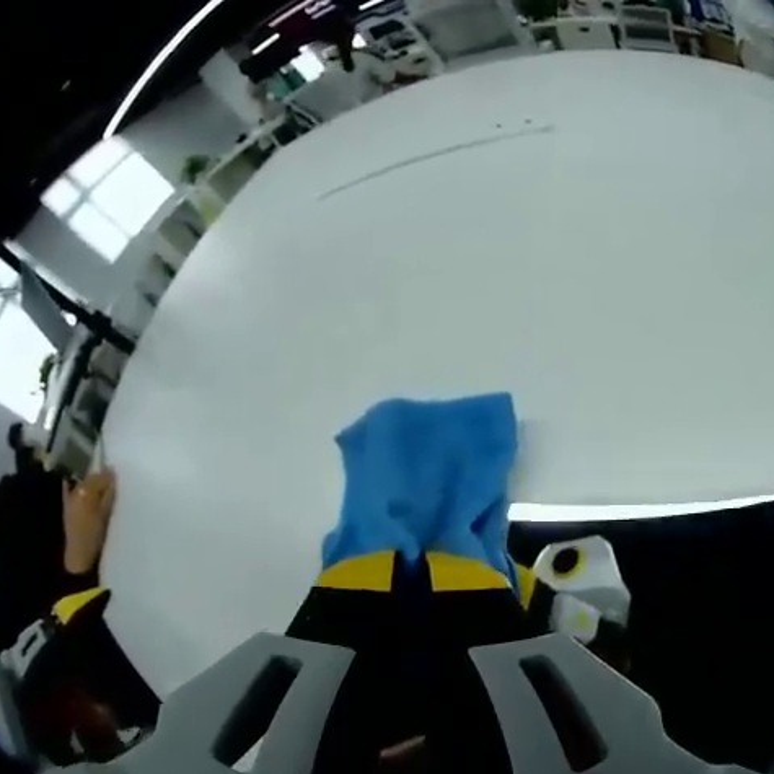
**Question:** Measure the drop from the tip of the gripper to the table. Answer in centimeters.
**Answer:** 1.6

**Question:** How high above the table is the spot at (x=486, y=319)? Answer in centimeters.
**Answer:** 0.0

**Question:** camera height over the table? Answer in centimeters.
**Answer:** 14.3

